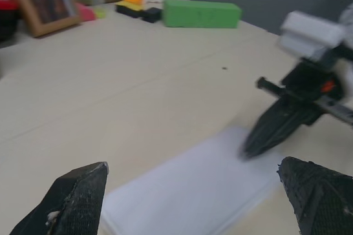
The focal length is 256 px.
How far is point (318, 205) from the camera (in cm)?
7.6
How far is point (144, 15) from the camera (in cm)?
62.7
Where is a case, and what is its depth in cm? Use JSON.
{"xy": [187, 214], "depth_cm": 24.5}
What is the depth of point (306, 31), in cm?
19.4
